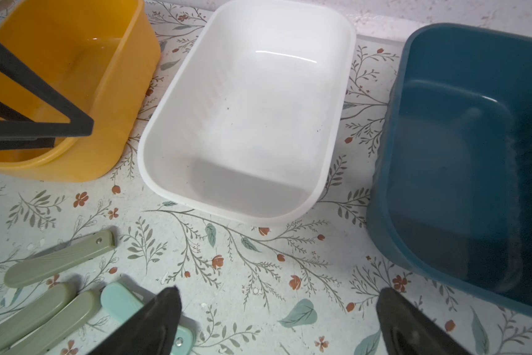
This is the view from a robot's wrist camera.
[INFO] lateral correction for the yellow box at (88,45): 286 mm left
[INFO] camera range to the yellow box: 308 mm
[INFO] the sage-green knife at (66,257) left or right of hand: left
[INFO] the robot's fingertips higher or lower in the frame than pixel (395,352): higher
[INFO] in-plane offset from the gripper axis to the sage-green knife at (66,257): 212 mm left, 66 mm down
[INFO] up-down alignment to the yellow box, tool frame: 119 mm up
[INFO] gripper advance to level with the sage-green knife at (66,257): 88 mm
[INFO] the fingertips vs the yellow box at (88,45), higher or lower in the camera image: lower
